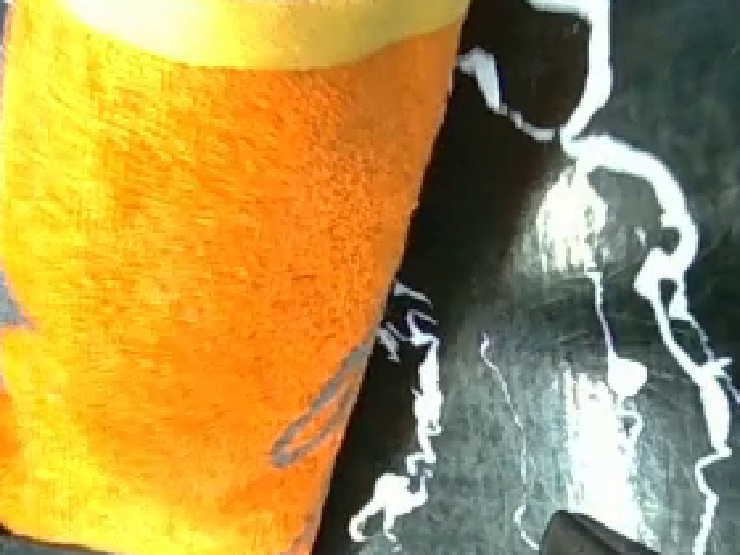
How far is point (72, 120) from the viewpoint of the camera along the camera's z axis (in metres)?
0.151

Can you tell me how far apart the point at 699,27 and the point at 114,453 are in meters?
0.119

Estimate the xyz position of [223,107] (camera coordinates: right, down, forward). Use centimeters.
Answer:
(-2.1, -2.4, 14.7)

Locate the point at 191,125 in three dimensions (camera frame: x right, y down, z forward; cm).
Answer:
(-2.5, -2.1, 14.8)

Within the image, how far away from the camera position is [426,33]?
158 mm

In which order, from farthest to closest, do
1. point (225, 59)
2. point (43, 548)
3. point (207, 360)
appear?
point (43, 548) > point (207, 360) > point (225, 59)

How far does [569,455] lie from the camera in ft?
0.634

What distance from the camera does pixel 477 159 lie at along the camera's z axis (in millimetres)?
195

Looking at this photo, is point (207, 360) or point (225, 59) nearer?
point (225, 59)

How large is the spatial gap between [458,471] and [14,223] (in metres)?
0.098

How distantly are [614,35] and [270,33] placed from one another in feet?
0.211

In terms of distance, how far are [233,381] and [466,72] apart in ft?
0.229

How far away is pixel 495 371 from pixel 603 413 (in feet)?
0.071

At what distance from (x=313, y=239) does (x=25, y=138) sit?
47mm

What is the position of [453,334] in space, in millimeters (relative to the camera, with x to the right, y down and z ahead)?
(16, 11, 203)

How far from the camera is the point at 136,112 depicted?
14.8 centimetres

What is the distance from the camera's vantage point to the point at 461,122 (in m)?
0.195

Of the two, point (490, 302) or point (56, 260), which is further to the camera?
point (490, 302)

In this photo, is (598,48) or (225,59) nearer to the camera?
(225,59)

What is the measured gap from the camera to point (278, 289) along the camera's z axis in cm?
16.5

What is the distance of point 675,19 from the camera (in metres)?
0.174

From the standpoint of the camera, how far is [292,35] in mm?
144

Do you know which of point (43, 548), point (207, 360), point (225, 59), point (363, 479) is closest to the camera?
point (225, 59)
